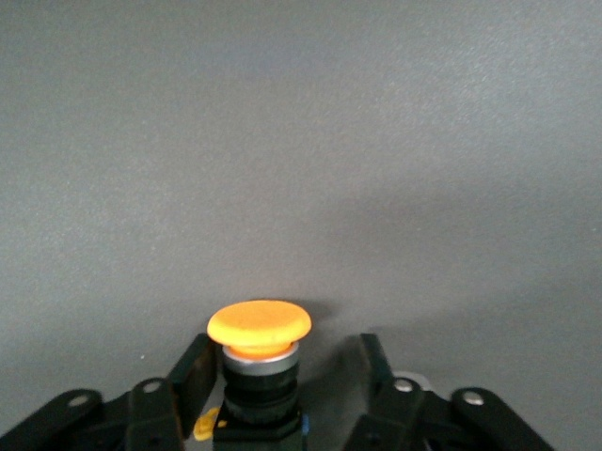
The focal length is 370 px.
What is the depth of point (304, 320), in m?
0.139
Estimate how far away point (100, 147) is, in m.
0.155
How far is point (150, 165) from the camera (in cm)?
15.6
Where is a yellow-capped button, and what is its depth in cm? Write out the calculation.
Position in the image: (259, 324)
Opposite edges: (207, 330), (310, 330)
Size in pixels = 310 - 207 = 103 px
Physical size ≈ 3.9 cm
Depth = focal length · physical size / size in pixels = 370 · 3.9 / 103 = 14.0 cm
